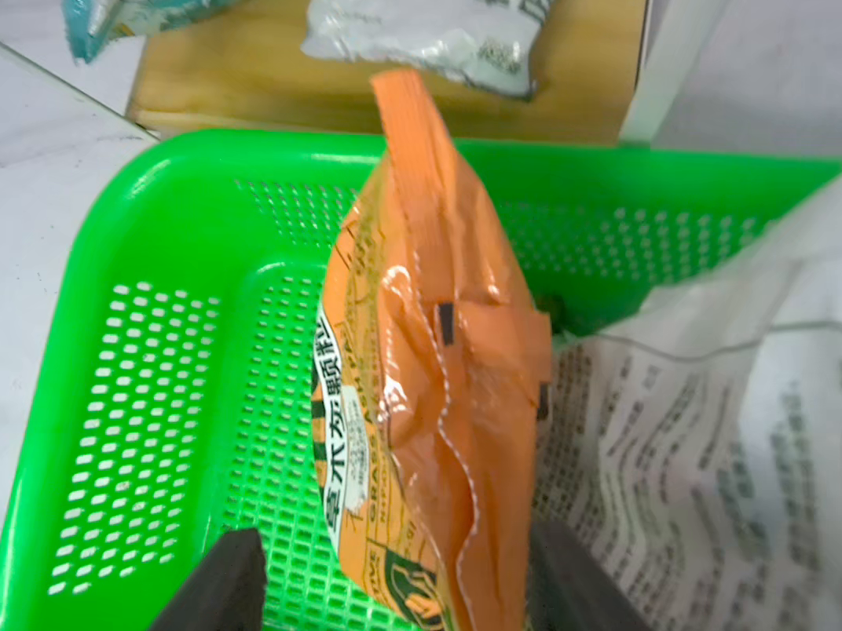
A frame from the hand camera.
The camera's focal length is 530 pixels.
- gripper needs to avoid the green basket seen at <166, 451> — move left or right?
- Right
- Versus the orange fertilizer bag seen at <433, 337>, is the green basket seen at <166, 451> closer or farther in camera depth?
- Farther
- Image-space vertical direction needed to move the green basket seen at <166, 451> onto the orange fertilizer bag seen at <433, 337>: up or down?
- Up
